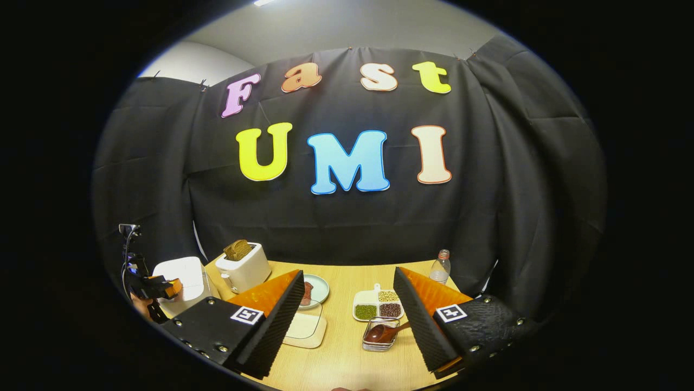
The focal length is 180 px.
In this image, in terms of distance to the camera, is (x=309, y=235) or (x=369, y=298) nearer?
(x=369, y=298)

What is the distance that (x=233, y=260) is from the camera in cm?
49.2

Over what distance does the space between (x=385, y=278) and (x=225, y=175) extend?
0.93 m

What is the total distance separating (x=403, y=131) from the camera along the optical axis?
27.47 inches

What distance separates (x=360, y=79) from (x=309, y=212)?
2.561 feet

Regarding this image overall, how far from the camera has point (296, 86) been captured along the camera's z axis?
68.8 cm

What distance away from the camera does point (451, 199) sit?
2.296 feet

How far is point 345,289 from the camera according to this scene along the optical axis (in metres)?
0.53

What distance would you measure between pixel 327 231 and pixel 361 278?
0.932 ft

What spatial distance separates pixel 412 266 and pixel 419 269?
0.113ft

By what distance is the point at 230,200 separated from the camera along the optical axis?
768 millimetres

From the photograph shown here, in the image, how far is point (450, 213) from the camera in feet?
2.31

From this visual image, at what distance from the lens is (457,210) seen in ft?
2.29

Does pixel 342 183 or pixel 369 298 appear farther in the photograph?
pixel 342 183

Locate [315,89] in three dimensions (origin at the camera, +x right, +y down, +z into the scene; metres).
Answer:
(-0.158, -0.606, 0.689)

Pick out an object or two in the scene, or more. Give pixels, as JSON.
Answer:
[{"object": "counter", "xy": [336, 358]}, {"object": "holder", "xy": [377, 347]}]

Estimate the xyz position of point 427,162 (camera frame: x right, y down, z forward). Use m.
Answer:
(0.348, -0.182, 0.700)
